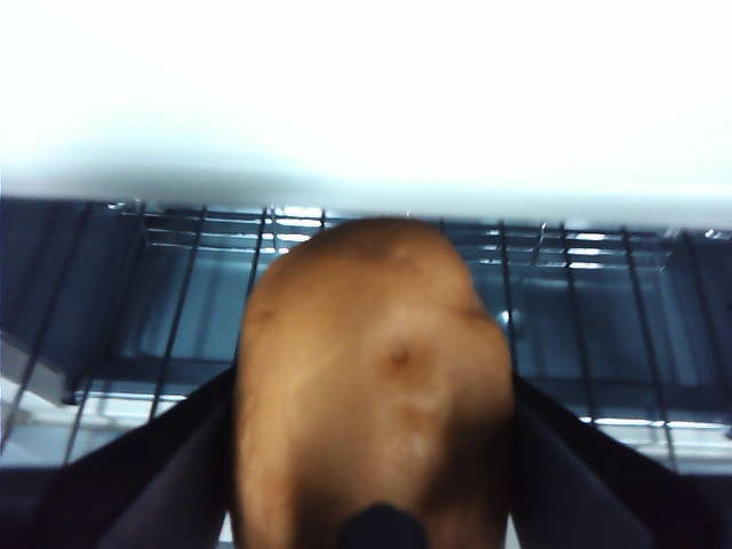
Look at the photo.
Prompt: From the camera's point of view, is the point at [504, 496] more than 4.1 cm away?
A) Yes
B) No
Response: A)

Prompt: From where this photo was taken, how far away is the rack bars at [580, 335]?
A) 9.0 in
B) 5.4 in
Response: A)

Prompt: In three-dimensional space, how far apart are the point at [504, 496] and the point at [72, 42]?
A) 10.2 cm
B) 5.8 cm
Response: A)

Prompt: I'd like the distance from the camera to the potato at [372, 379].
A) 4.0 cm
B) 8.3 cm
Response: B)

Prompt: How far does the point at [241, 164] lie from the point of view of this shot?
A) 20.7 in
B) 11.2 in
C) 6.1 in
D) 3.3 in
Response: D)

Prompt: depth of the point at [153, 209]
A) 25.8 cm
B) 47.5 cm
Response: A)

